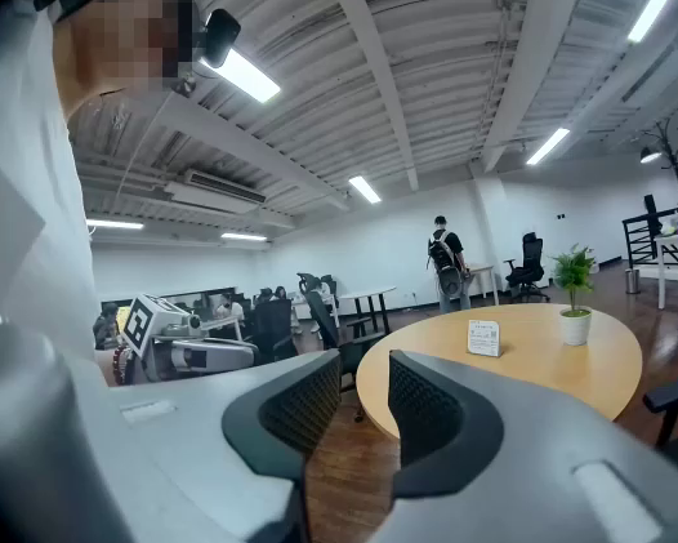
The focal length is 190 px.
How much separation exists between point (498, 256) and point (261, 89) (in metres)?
4.536

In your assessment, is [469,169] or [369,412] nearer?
[369,412]

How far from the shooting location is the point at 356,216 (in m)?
4.806

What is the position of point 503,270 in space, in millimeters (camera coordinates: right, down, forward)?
(3340, 23, 3175)

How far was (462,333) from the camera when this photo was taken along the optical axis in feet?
2.589

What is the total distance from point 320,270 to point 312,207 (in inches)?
68.53

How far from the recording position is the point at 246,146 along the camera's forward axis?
208.0 cm

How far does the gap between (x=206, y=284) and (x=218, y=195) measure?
323.9cm

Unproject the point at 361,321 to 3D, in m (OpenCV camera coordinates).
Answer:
(0.222, 0.511, 1.939)

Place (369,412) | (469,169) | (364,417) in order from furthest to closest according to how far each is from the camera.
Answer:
(469,169) → (364,417) → (369,412)

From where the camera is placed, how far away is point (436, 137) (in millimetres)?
2603

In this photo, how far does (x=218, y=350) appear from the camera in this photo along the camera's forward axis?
214 millimetres

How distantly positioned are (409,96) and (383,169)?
6.061ft

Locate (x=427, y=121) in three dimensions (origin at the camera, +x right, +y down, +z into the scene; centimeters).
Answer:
(125.3, -220.5, 221.6)

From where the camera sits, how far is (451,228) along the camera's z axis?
12.523 ft

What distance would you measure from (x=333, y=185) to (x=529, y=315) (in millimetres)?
4088

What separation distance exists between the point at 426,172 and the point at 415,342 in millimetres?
4365

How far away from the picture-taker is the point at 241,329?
3.595 meters

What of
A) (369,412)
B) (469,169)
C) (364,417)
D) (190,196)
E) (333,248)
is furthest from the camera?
(333,248)

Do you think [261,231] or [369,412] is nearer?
[369,412]

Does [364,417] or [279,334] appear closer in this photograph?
[364,417]

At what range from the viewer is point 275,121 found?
1986 millimetres

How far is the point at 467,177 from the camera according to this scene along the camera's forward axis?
3547mm
